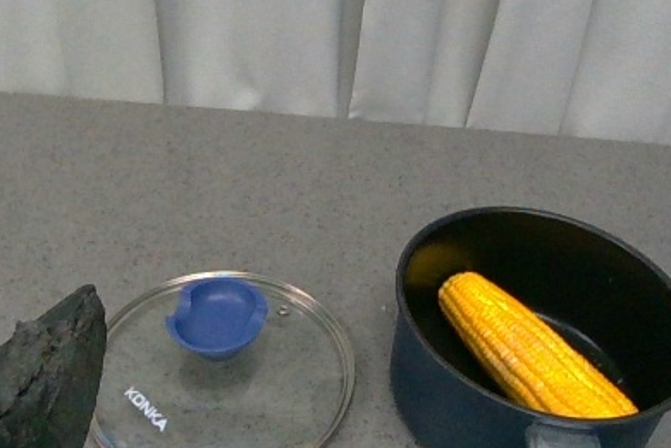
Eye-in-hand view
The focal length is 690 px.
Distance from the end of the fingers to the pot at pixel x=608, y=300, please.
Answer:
0.390 meters
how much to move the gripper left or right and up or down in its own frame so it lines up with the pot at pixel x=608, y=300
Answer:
right 0.176 meters / down 0.220 meters
